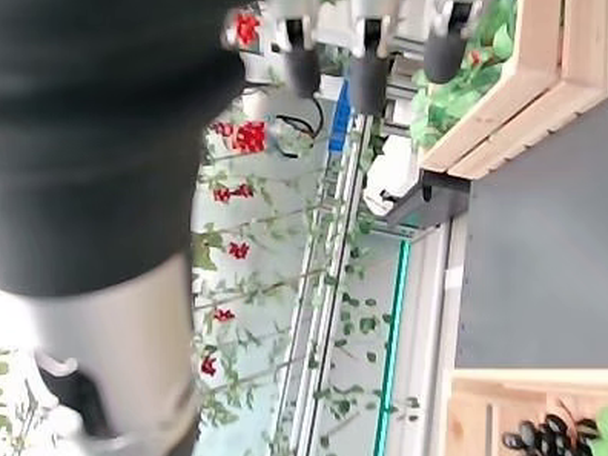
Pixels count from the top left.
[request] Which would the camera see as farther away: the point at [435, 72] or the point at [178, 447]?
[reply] The point at [435, 72].
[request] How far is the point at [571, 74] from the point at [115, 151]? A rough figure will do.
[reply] 64 centimeters.
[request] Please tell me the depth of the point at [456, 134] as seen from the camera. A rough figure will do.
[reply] 76 centimeters.
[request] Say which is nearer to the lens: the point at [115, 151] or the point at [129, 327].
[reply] The point at [115, 151].
